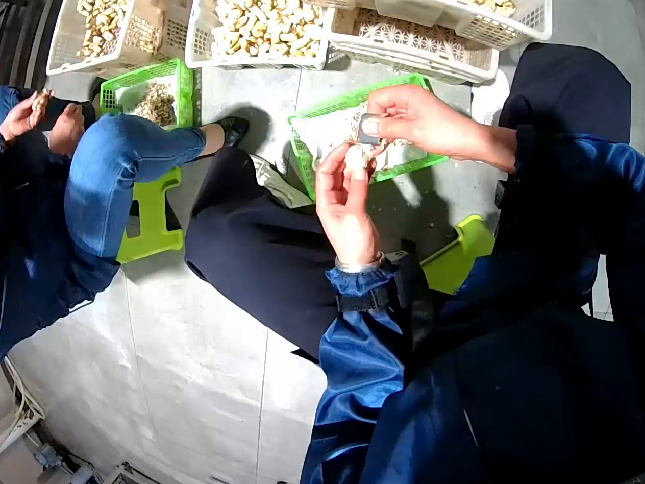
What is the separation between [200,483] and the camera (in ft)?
4.31

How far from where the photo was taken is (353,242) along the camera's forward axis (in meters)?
0.34

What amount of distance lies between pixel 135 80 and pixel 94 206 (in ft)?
1.98

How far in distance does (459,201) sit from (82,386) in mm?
1986

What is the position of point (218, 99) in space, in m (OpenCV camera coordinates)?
(-0.291, -0.400, 0.786)

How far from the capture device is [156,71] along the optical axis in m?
0.72

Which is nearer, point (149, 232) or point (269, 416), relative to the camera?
point (149, 232)

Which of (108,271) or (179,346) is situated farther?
(179,346)

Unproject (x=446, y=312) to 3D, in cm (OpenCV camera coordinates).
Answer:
(16.6, 9.5, 39.1)

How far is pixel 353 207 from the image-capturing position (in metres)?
0.34

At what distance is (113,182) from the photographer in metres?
0.40

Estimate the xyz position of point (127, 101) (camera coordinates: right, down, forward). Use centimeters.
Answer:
(-63.8, -45.8, 80.8)

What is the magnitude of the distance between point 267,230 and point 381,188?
0.50 meters

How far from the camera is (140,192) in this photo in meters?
0.72

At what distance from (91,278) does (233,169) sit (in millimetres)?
403

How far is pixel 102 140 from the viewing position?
36.3 cm

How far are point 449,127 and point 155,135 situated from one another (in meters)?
0.44

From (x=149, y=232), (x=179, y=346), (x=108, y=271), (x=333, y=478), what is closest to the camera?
(x=333, y=478)

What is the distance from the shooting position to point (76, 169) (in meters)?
0.38

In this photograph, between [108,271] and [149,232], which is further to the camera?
[149,232]

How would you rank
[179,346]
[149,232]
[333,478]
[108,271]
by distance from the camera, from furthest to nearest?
[179,346]
[149,232]
[108,271]
[333,478]

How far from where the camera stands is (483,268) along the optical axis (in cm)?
41.6

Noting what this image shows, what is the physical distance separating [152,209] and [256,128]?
1.206 feet
